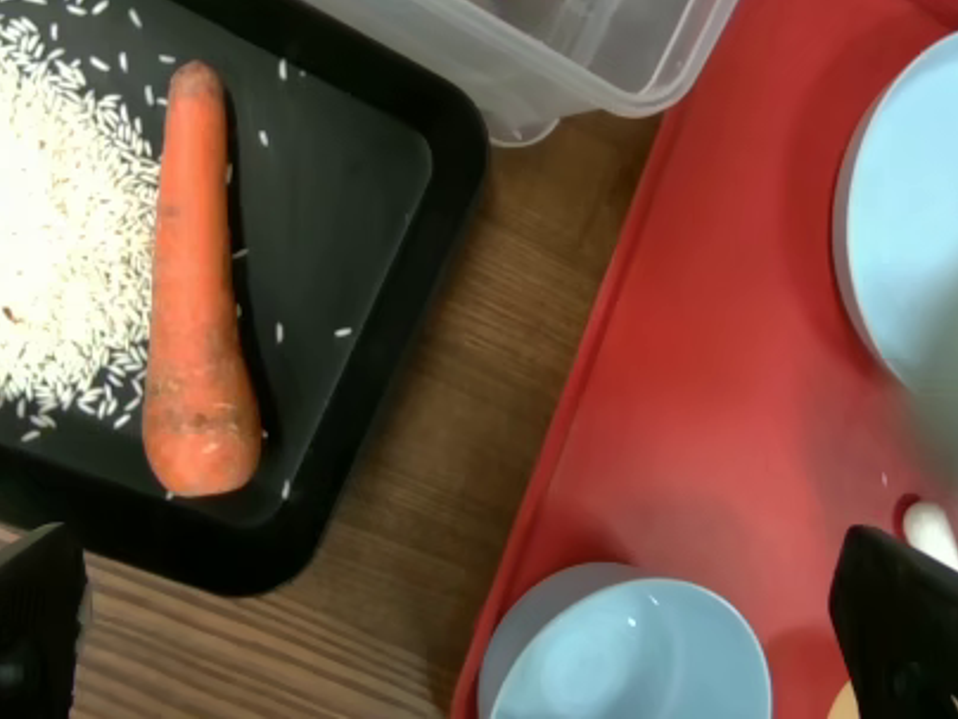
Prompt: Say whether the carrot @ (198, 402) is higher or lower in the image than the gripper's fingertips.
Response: higher

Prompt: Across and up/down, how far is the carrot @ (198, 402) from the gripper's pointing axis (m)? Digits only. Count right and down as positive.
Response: [-0.085, 0.067]

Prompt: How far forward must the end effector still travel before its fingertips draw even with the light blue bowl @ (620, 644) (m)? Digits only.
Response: 0.160

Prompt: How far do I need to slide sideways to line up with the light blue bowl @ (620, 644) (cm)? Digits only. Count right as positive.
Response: 6.6

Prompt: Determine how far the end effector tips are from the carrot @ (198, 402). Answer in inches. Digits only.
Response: 6.8

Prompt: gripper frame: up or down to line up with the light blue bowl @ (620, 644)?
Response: down

